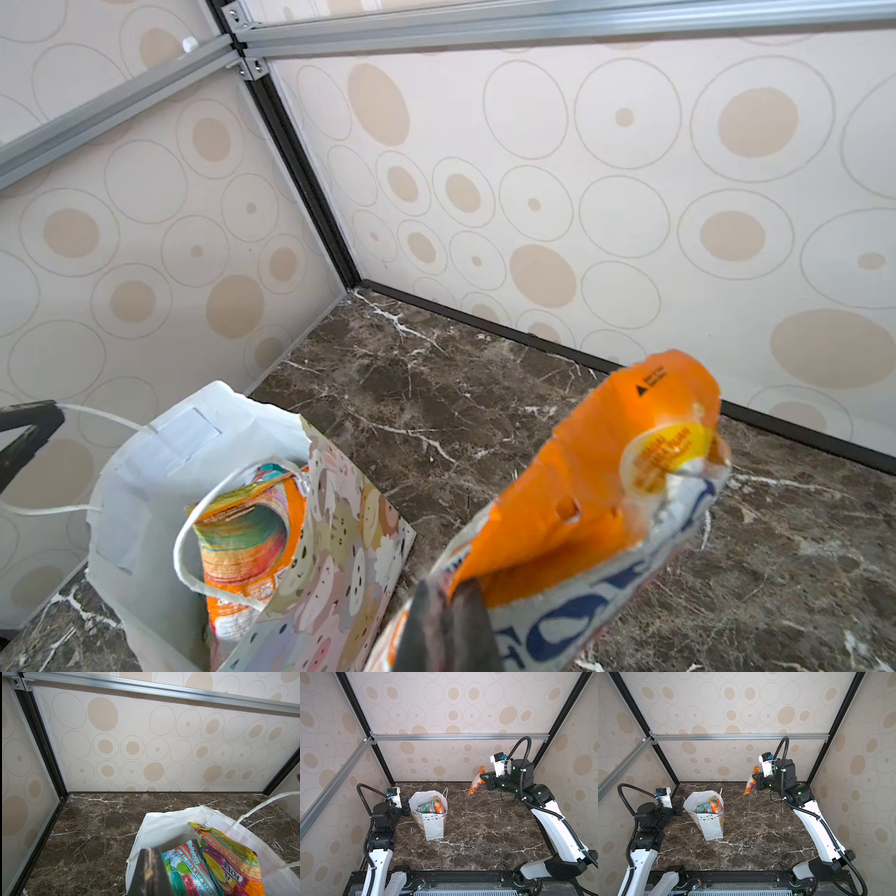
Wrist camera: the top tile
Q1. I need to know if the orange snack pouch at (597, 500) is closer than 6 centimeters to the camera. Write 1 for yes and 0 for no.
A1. 0

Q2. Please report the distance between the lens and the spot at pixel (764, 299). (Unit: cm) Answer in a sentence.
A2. The spot at pixel (764, 299) has a depth from the camera of 49.6 centimeters.

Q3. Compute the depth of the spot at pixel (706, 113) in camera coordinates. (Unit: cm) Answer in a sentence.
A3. The camera is separated from the spot at pixel (706, 113) by 41.0 centimeters.

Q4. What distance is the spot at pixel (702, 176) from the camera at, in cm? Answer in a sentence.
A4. Measured from the camera, the spot at pixel (702, 176) is 45.1 centimeters away.

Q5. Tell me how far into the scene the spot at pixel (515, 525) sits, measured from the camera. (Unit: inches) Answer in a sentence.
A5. The z-distance from the camera to the spot at pixel (515, 525) is 3.6 inches.

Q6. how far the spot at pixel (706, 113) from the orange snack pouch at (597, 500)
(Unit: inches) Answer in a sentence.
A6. The distance separating the spot at pixel (706, 113) and the orange snack pouch at (597, 500) is roughly 16.8 inches.

